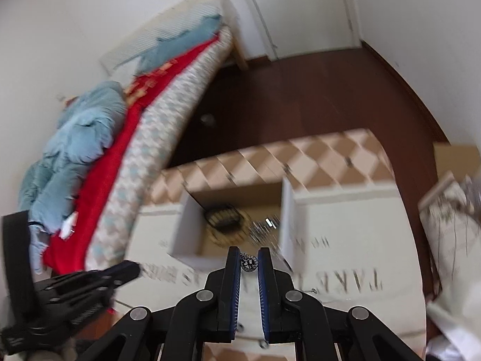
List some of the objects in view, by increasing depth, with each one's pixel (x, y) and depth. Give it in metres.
- white cardboard box: [190, 245]; 0.362 m
- red blanket: [68, 255]; 0.458 m

